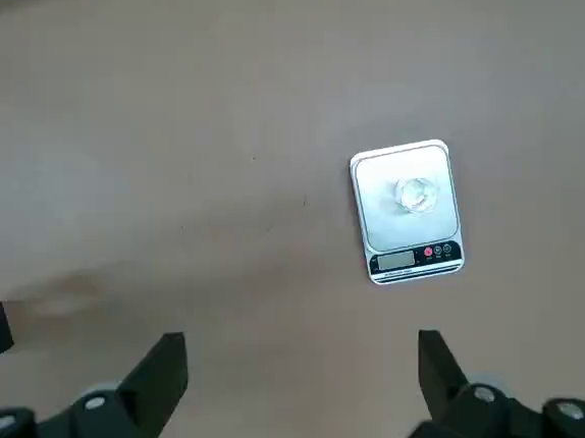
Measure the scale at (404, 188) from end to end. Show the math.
True span ≈ 20.0 cm
Edge pixels: (396, 147), (420, 277)
Span in pixels = √((420 − 396)² + (277 − 147)²) = 132 px
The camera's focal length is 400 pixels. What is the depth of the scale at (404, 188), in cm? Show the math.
Distance from the camera = focal length × true span ÷ span in pixels = 400 × 20.0 ÷ 132 = 60.6 cm
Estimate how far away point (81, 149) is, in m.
0.601
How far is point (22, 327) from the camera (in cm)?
62.4
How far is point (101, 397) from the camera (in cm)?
9.7
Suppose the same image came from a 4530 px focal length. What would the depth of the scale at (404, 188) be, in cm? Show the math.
Distance from the camera = focal length × true span ÷ span in pixels = 4530 × 20.0 ÷ 132 = 686.4 cm
